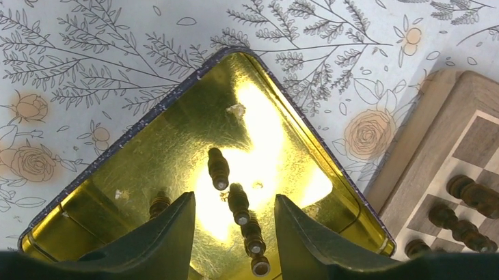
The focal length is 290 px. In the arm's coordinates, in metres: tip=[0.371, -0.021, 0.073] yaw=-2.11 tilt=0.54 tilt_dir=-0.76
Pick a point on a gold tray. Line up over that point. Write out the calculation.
Gold tray: at (232, 113)
Spot straight below the gripper: (226, 163)
Error right in the picture ≈ 0.005 m
Error up in the picture ≈ 0.033 m
Picture right, in the arm's axes = (cos(yaw), sin(yaw)) = (cos(-2.11), sin(-2.11)) = (-0.513, -0.858)
Picture up, in the arm's axes = (-sin(yaw), cos(yaw)) = (0.858, -0.513)
Move = error right × picture right + error up × picture up = 0.005 × (-0.513, -0.858) + 0.033 × (0.858, -0.513) = (0.026, -0.021) m
Target = tip + move = (0.371, -0.021) + (0.026, -0.021) = (0.397, -0.042) m
Length of the move = √(0.026² + (-0.021)²) = 0.033 m
Lined up before moving (within 0.02 m)? 0.033 ≥ 0.02, so no
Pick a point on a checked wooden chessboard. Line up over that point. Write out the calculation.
Checked wooden chessboard: at (469, 118)
Spot straight below the gripper: (226, 163)
Error right in the picture ≈ 0.162 m
Error up in the picture ≈ 0.032 m
Picture right, in the arm's axes = (cos(yaw), sin(yaw)) = (cos(-2.11), sin(-2.11)) = (-0.513, -0.858)
Picture up, in the arm's axes = (-sin(yaw), cos(yaw)) = (0.858, -0.513)
Move = error right × picture right + error up × picture up = 0.162 × (-0.513, -0.858) + 0.032 × (0.858, -0.513) = (-0.056, -0.155) m
Target = tip + move = (0.371, -0.021) + (-0.056, -0.155) = (0.315, -0.176) m
Length of the move = √((-0.056)² + (-0.155)²) = 0.165 m
Lined up before moving (within 0.02 m)? 0.165 ≥ 0.02, so no
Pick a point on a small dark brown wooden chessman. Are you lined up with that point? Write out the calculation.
Small dark brown wooden chessman: at (489, 202)
Spot straight below the gripper: (226, 163)
Error right in the picture ≈ 0.162 m
Error up in the picture ≈ -0.016 m
Picture right, in the arm's axes = (cos(yaw), sin(yaw)) = (cos(-2.11), sin(-2.11)) = (-0.513, -0.858)
Picture up, in the arm's axes = (-sin(yaw), cos(yaw)) = (0.858, -0.513)
Move = error right × picture right + error up × picture up = 0.162 × (-0.513, -0.858) + (-0.016) × (0.858, -0.513) = (-0.097, -0.131) m
Target = tip + move = (0.371, -0.021) + (-0.097, -0.131) = (0.274, -0.152) m
Length of the move = √((-0.097)² + (-0.131)²) = 0.163 m
Lined up (within 0.02 m)? 0.163 ≥ 0.02, so no
